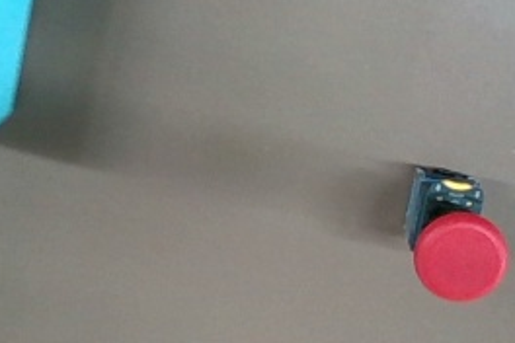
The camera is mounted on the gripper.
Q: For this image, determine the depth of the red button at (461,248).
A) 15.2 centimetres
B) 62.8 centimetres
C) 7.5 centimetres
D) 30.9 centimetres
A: D
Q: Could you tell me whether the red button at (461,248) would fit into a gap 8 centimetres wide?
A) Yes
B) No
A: A
